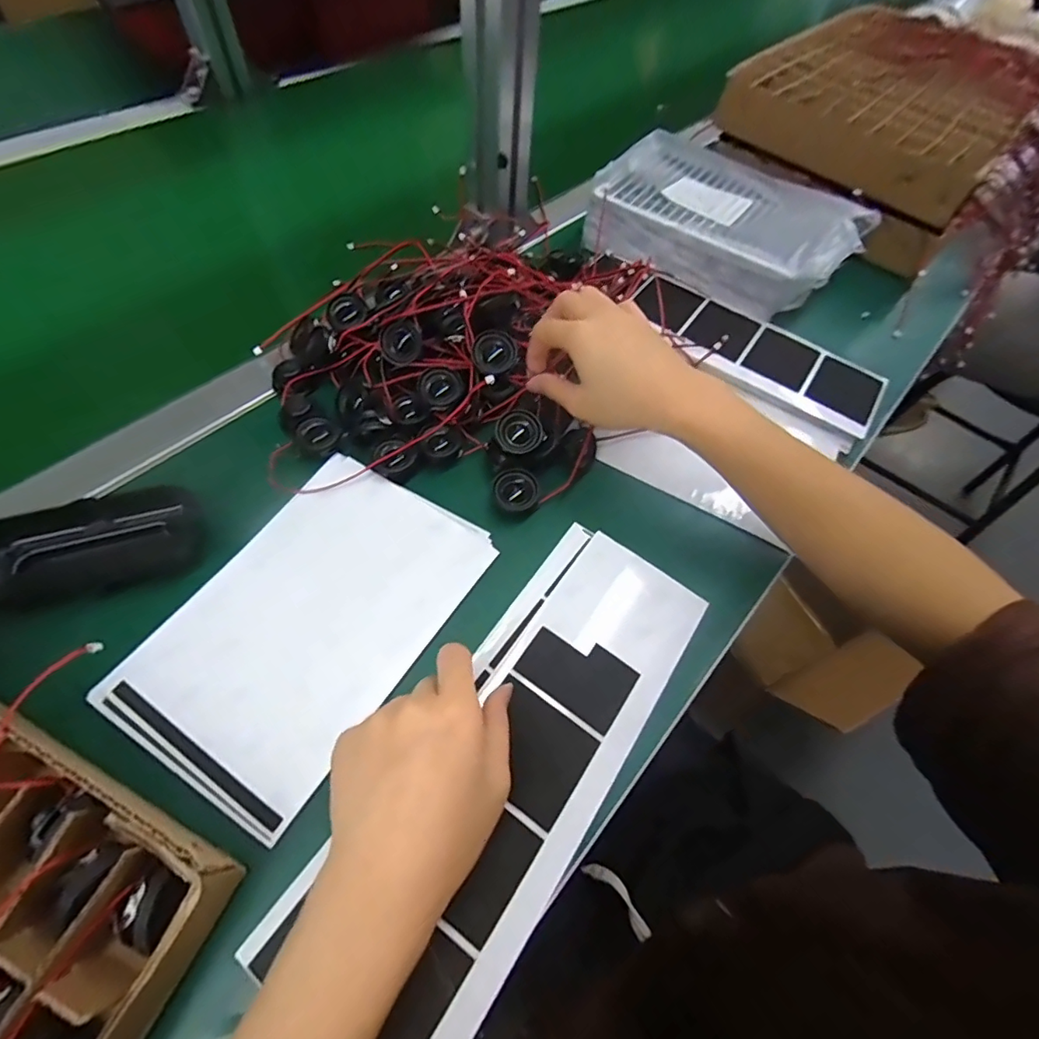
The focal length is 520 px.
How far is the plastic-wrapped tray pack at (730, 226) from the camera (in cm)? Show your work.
Edge pixels: (597, 174), (834, 272)
Physical size: about 23.3 cm
Size in pixels = sqrt((834 - 597)^2 + (272 - 174)^2) = 256 px
Distance from the camera = focal length * physical size / size in pixels = 520 * 23.3 / 256 = 47.3 cm
